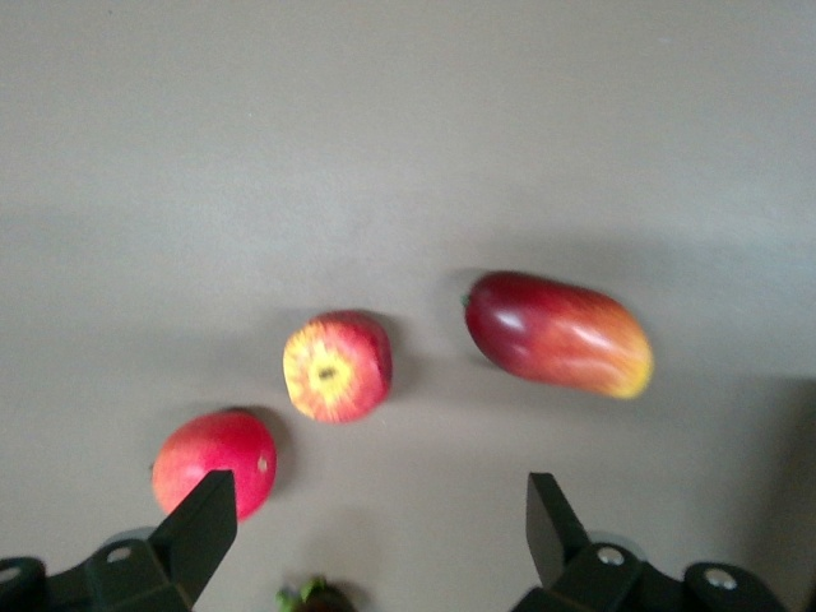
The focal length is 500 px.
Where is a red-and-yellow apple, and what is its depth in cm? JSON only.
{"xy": [227, 439], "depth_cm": 31.8}
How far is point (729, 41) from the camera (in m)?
0.30
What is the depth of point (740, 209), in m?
0.32
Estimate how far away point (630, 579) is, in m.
0.10
